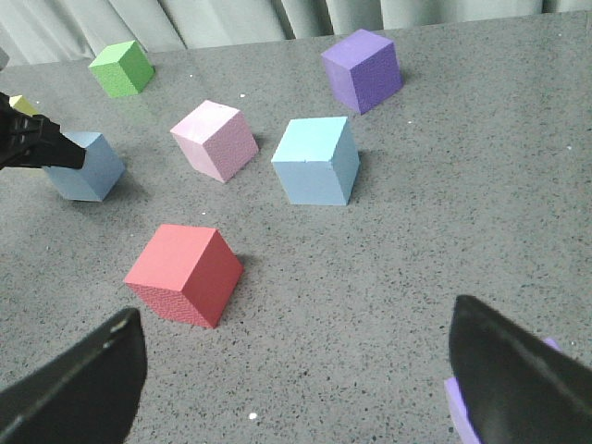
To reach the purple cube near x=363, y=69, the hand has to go right.
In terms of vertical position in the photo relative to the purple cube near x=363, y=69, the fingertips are further down.
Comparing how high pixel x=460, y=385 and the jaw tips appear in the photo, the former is lower.
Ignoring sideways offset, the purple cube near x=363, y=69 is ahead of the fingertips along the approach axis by 41.1 centimetres.
